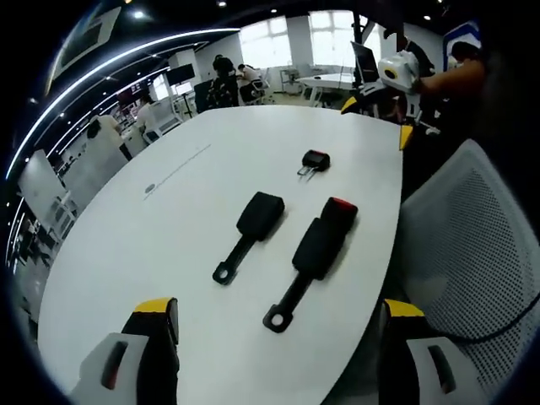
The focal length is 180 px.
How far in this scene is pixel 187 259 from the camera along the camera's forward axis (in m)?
0.251

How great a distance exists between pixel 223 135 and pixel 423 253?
61.9 centimetres

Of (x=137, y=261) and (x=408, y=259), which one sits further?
(x=137, y=261)

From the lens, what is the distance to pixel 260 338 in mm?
170

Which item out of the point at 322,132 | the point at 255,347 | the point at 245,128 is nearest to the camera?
the point at 255,347

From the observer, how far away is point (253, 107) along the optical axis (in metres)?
0.738

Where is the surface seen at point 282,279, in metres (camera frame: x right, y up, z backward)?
(0.005, -0.083, -0.217)

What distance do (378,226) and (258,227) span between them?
0.600ft

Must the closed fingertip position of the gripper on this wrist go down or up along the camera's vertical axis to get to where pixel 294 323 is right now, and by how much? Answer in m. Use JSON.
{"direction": "down", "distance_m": 0.068}

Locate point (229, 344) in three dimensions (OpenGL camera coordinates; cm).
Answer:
(-5.8, -15.6, -16.6)

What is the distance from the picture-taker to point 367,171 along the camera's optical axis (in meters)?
0.333

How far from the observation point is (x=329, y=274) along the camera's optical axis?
21.2 cm

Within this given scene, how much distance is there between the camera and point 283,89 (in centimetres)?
331.1

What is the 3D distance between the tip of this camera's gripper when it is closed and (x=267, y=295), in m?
0.101

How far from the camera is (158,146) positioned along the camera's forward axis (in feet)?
2.095

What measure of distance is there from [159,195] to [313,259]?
396mm

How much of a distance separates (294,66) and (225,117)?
364.5 centimetres

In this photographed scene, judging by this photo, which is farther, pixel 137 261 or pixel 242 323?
pixel 137 261

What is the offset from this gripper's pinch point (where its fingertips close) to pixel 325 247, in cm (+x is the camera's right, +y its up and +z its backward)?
(5.3, 1.9, -9.1)

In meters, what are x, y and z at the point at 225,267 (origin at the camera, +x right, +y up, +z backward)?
(-0.073, -0.073, -0.231)

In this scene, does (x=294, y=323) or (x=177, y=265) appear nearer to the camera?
(x=294, y=323)

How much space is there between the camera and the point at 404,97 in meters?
0.232

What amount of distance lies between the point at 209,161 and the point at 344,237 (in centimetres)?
38.3

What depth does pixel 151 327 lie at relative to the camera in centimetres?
5.6

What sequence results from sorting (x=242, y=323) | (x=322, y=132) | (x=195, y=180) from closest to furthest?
(x=242, y=323) < (x=195, y=180) < (x=322, y=132)

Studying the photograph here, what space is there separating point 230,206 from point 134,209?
0.299 metres

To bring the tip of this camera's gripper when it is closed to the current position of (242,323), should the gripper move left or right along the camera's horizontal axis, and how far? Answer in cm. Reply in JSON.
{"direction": "left", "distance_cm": 4.7}
